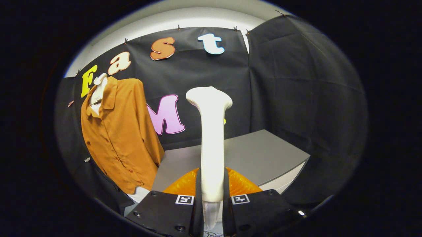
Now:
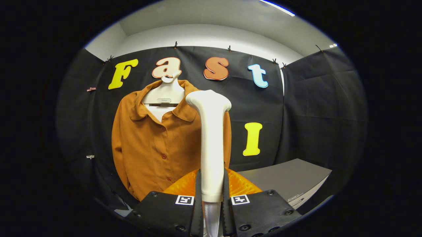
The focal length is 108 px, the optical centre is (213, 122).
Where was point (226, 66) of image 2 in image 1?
[172, 44]
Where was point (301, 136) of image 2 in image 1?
[273, 101]
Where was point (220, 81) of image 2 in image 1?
[167, 59]
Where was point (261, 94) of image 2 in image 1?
[217, 60]
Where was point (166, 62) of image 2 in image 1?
[118, 58]
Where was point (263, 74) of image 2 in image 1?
[217, 41]
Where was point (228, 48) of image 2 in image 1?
[178, 27]
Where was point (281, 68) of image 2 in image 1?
[244, 34]
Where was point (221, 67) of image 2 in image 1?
[166, 46]
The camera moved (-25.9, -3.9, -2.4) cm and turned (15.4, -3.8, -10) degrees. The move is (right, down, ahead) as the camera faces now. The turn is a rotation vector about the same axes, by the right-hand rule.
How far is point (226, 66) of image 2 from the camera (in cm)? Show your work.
Same point in image 1: (172, 44)
Lens distortion: too large to triangulate
Depth by eye ≈ 76.6 cm
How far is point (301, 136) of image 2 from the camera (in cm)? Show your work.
Same point in image 1: (273, 101)
Lens distortion: too large to triangulate
Depth by eye ≈ 67.2 cm
